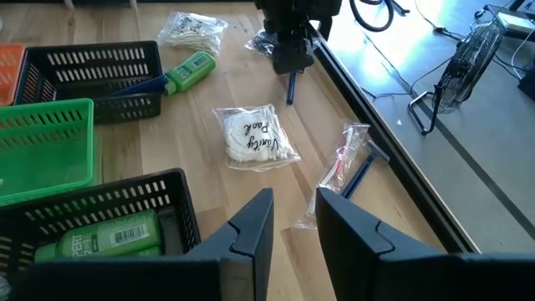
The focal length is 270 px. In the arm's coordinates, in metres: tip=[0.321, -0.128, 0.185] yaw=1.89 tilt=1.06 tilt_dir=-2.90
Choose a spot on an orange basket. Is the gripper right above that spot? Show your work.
Orange basket: at (12, 50)
Spot straight below the gripper: (257, 298)
Error right in the image: about -0.318 m
Error up in the image: about 0.248 m
Image right, in the arm's axes = (cos(yaw), sin(yaw)) = (cos(1.89), sin(1.89)) = (-0.314, 0.949)
Image up, in the arm's axes = (-sin(yaw), cos(yaw)) = (-0.949, -0.314)
Move = error right * image right + error up * image up = -0.318 * (-0.314, 0.949) + 0.248 * (-0.949, -0.314) = (-0.135, -0.380) m
Target = tip + move = (0.321, -0.128) + (-0.135, -0.380) = (0.186, -0.508) m
Distance to move = sqrt((-0.135)^2 + (-0.380)^2) = 0.403 m
Lined up (within 0.02 m)? 0.403 >= 0.02, so no
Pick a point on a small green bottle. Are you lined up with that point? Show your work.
Small green bottle: at (194, 69)
Spot straight below the gripper: (257, 298)
Error right in the image: about -0.110 m
Error up in the image: about 0.296 m
Image right, in the arm's axes = (cos(yaw), sin(yaw)) = (cos(1.89), sin(1.89)) = (-0.314, 0.949)
Image up, in the arm's axes = (-sin(yaw), cos(yaw)) = (-0.949, -0.314)
Move = error right * image right + error up * image up = -0.110 * (-0.314, 0.949) + 0.296 * (-0.949, -0.314) = (-0.246, -0.197) m
Target = tip + move = (0.321, -0.128) + (-0.246, -0.197) = (0.075, -0.325) m
Distance to move = sqrt((-0.246)^2 + (-0.197)^2) = 0.315 m
Lined up (within 0.02 m)? 0.315 >= 0.02, so no
